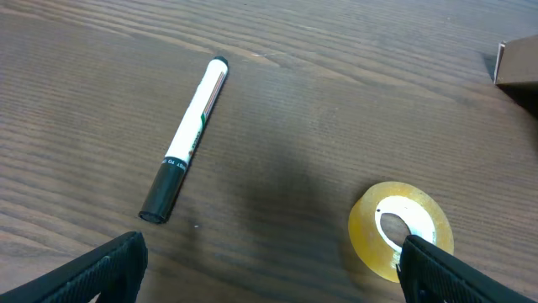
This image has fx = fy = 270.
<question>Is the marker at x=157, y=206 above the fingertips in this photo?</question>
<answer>yes</answer>
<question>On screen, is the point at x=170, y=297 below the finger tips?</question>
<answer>yes</answer>
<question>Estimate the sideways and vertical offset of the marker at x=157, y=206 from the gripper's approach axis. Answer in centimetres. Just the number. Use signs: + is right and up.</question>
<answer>(-6.4, -2.5)</answer>
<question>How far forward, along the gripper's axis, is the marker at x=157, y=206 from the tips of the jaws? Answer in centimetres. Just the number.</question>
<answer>5.6</answer>
